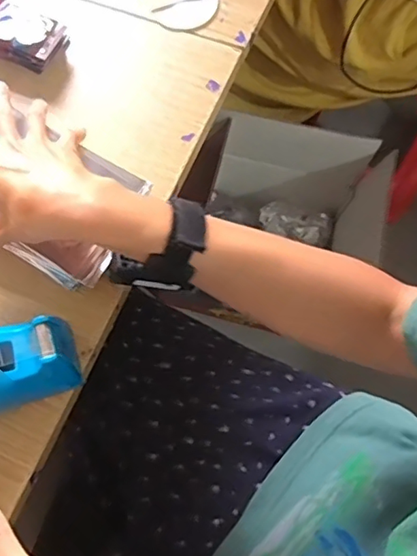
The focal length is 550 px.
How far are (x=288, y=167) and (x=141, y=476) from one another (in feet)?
2.51

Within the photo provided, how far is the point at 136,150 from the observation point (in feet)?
1.66

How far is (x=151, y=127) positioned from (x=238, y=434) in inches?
12.41

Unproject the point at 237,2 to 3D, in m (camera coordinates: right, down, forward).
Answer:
(0.030, -0.298, 0.580)

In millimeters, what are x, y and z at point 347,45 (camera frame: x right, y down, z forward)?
(221, -374, 880)

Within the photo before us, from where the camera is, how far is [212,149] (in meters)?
1.01

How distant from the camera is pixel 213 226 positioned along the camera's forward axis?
0.40m

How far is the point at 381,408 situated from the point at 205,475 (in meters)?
0.18

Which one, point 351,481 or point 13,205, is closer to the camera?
point 13,205

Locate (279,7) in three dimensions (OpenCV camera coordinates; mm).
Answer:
(118, -453, 903)

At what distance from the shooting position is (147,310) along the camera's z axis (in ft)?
2.05

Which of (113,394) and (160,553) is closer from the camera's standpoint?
(160,553)

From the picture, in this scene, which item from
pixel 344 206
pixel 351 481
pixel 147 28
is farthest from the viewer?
pixel 344 206

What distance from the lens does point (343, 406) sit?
567 mm

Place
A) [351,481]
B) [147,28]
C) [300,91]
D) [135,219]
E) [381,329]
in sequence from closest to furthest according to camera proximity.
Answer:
[135,219]
[381,329]
[351,481]
[147,28]
[300,91]

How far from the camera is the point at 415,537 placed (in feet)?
1.32

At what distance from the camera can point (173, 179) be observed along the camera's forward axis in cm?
49.7

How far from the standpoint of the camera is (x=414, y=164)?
1.29 meters

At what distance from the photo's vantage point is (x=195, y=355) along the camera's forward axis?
592mm

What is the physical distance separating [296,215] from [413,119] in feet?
1.13

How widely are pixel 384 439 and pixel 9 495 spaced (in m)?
0.33

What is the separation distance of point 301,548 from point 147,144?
1.236 feet

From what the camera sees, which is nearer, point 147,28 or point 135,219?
point 135,219
